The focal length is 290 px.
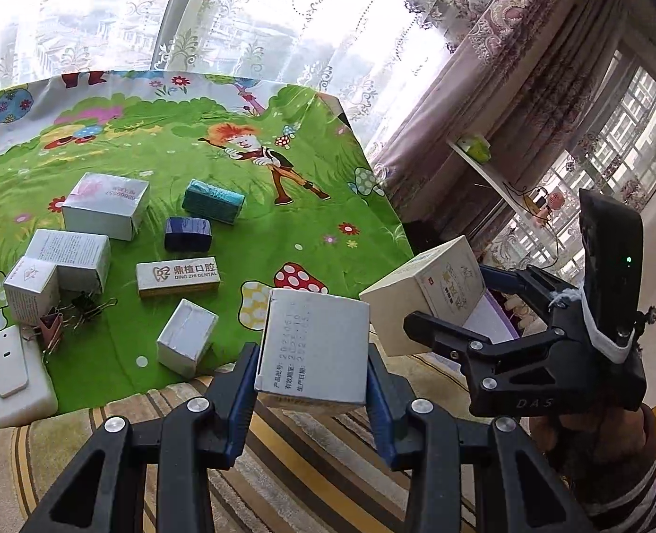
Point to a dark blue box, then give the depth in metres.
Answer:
[187,234], 0.266 metres

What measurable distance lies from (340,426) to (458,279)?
0.125 metres

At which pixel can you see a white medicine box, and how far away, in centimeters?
[313,348], 9.8 centimeters

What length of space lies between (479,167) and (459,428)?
1.203 m

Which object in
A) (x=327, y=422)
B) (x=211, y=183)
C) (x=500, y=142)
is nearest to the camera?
(x=327, y=422)

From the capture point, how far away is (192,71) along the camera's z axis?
529 millimetres

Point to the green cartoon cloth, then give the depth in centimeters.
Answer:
[265, 210], 38.0 centimeters

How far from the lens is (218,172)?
392mm

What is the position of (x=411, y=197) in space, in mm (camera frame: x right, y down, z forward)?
(417, -342, 1375)

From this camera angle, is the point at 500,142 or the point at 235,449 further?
the point at 500,142

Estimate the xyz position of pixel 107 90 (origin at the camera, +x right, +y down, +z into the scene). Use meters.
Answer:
(-0.434, -0.364, 0.378)

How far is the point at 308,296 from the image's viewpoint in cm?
10.8

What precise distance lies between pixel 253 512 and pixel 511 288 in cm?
23.7

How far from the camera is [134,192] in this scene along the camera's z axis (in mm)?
253

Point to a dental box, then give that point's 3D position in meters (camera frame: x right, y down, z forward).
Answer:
[178, 277], at (-0.135, 0.010, 0.240)

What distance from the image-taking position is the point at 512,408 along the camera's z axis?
101 millimetres

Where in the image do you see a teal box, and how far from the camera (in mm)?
(213, 200), 308 mm

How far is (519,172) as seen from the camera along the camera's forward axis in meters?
1.380

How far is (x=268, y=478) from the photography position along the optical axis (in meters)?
0.121

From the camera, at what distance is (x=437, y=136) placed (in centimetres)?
103.0

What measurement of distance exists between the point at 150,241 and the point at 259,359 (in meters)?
0.243

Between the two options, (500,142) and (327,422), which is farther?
(500,142)
